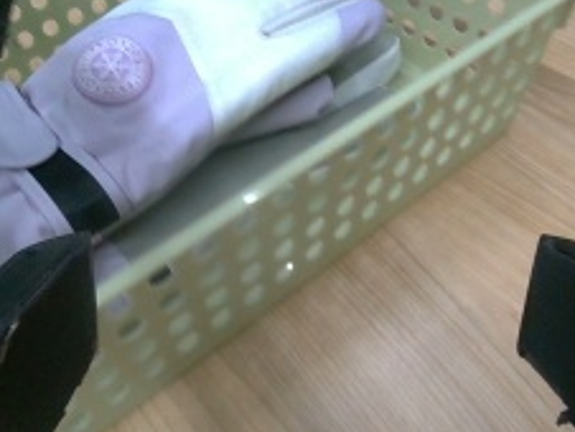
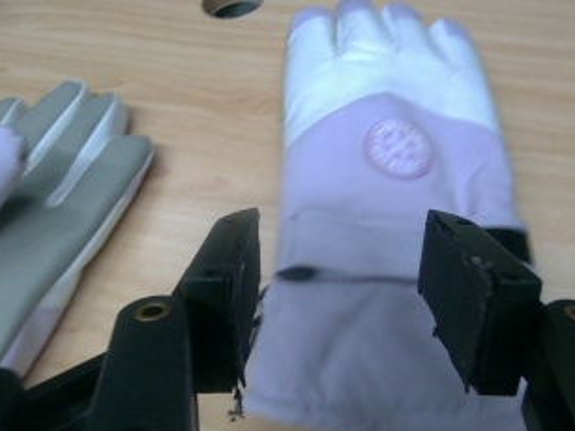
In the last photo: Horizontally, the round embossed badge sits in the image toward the right.
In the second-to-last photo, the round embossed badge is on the left.
